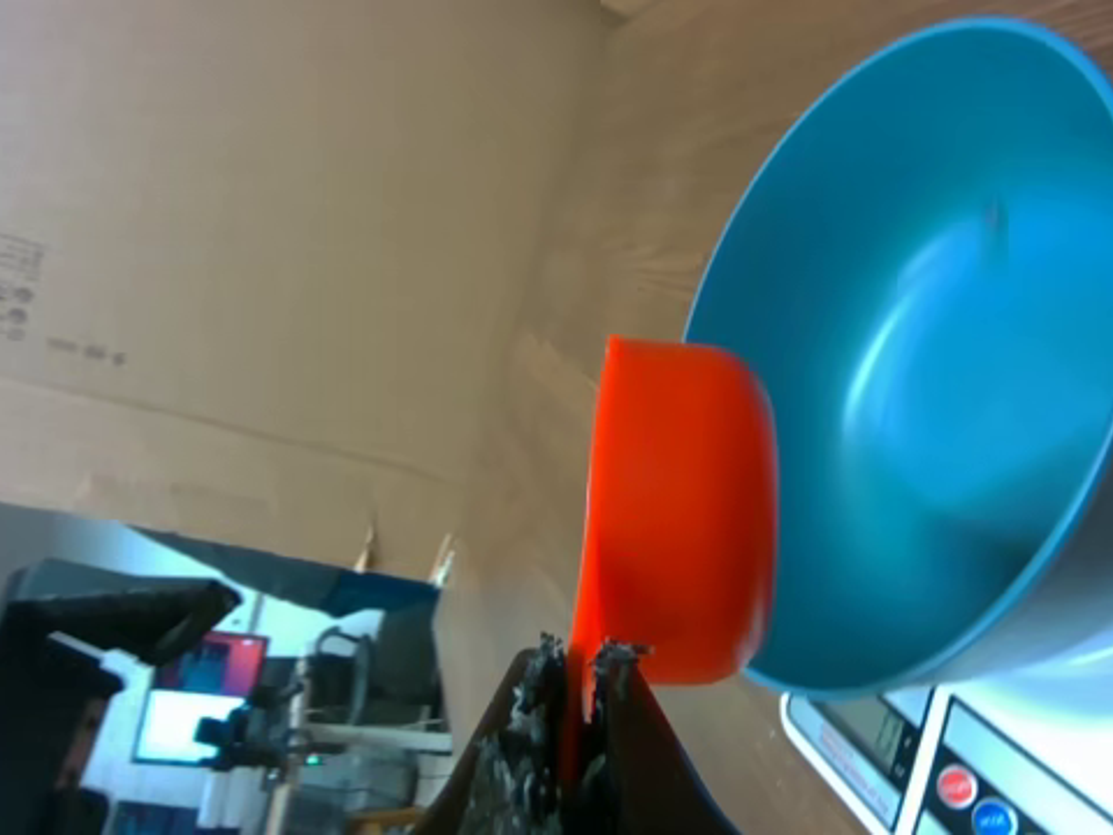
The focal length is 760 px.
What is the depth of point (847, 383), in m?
0.272
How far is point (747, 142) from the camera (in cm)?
50.0
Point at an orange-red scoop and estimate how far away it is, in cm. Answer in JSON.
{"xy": [685, 511], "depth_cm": 11.0}
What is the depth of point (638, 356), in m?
0.126
